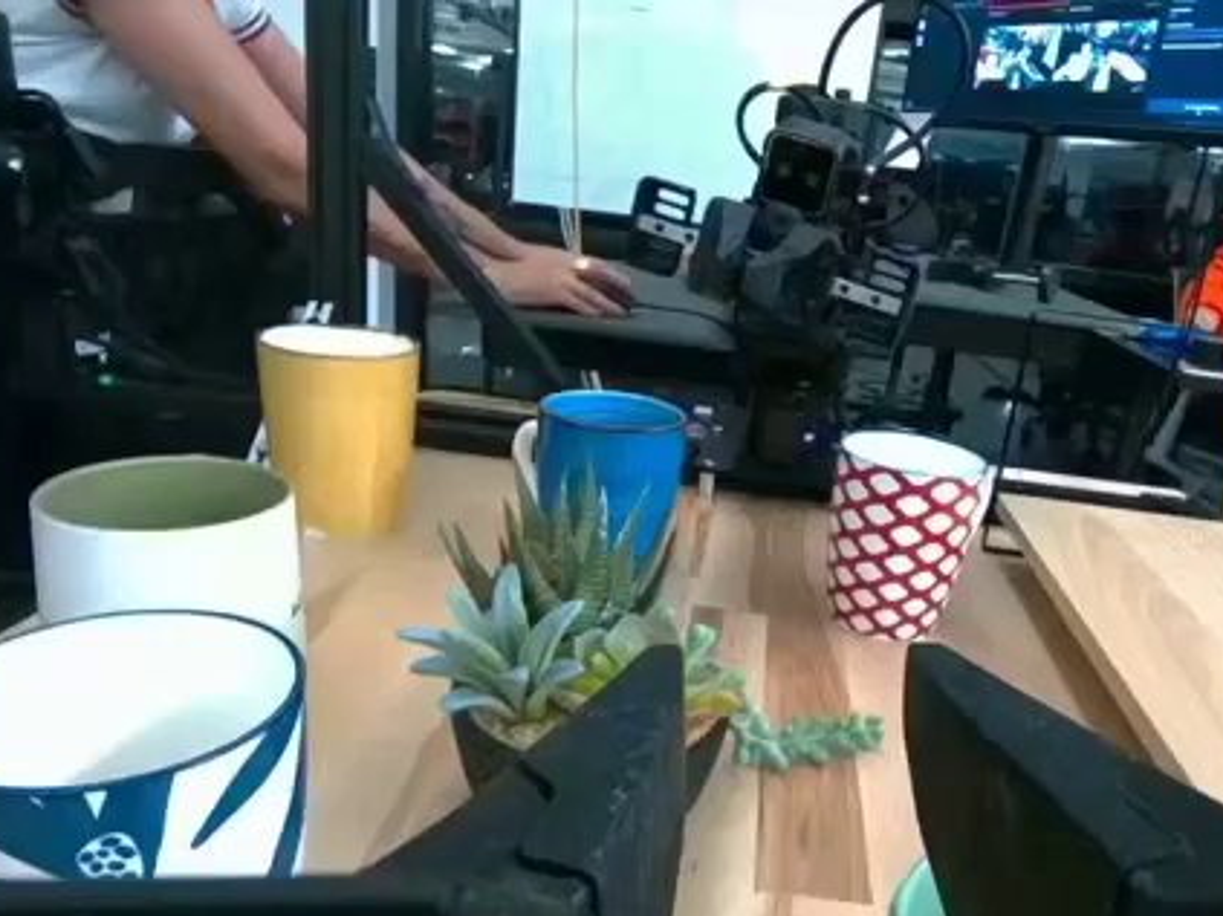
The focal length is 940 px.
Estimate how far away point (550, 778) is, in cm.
7.0
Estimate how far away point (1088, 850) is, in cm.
6.5
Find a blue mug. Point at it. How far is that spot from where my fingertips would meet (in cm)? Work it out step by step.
Where the fingertips would meet: pixel (808, 681), depth ≈ 10.9 cm
Blue mug: pixel (614, 431), depth ≈ 51.2 cm
Ahead = object depth - fingertip depth = 51.2 - 10.9 = 40.3 cm
Right of the fingertips ≈ -6.6 cm
Down from the fingertips ≈ -6.7 cm
Straight-line distance = √(ahead² + right² + down²) = √(40.3² + (-6.6)² + (-6.7)²) = 41.4 cm
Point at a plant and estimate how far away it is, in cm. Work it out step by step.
Location: (504, 663)
Edge pixels: (444, 704), (573, 602)
Apparent span = √((573 - 444)² + (704 - 602)²) = 164 px
True span ≈ 5.3 cm
Distance = focal length × true span / apparent span = 940 × 5.3 / 164 = 30.4 cm
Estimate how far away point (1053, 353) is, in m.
1.022
